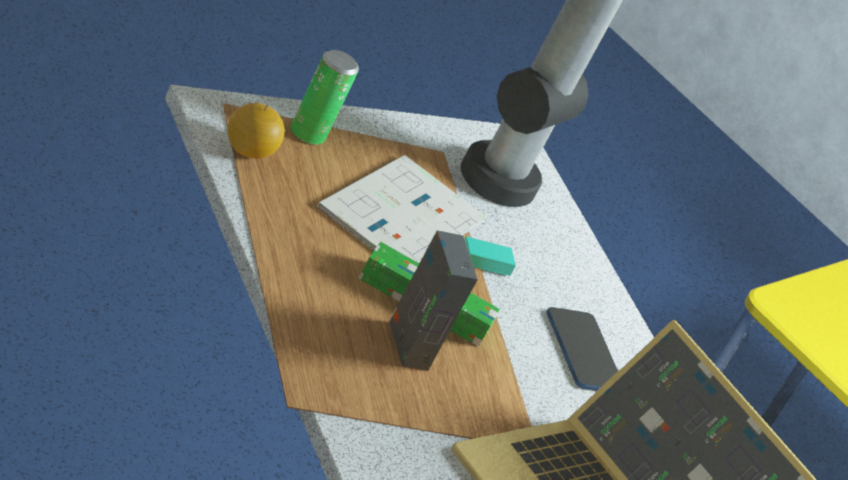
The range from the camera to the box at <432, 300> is 9.8 ft.
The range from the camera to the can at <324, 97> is 10.8 ft.
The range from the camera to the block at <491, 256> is 10.7 ft.
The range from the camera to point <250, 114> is 10.6 ft.
